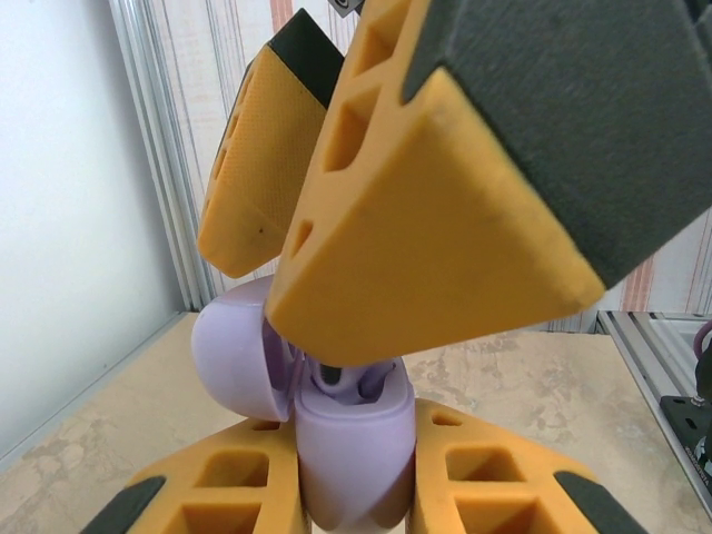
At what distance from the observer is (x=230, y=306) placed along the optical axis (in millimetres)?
71

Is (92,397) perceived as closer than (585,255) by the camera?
No

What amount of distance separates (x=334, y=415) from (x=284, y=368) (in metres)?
0.014

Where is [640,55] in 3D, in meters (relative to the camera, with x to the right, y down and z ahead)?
(0.031, -0.022, 0.045)

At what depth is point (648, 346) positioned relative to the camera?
0.590 metres

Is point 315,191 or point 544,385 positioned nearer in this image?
point 315,191

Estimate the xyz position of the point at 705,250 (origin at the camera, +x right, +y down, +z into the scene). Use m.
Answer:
(0.511, -0.019, 0.618)

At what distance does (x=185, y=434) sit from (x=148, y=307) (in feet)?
1.315

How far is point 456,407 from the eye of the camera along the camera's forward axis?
0.516m

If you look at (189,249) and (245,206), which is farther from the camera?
(189,249)

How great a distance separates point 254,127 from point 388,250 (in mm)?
89

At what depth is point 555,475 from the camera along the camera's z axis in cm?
6.1

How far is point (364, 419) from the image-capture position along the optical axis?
6.3cm

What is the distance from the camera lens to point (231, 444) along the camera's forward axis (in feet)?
0.232

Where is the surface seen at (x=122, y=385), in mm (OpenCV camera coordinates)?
(-326, 173, 613)

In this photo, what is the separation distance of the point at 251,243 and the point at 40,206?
0.650 meters

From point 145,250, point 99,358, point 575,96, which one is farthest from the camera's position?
point 145,250

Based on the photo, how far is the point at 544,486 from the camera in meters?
0.058

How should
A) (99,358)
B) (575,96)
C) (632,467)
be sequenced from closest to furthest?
(575,96) < (632,467) < (99,358)

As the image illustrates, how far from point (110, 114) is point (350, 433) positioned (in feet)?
2.742

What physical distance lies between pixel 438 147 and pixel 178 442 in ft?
1.815

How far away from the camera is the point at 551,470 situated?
62 mm

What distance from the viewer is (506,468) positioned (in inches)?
2.62
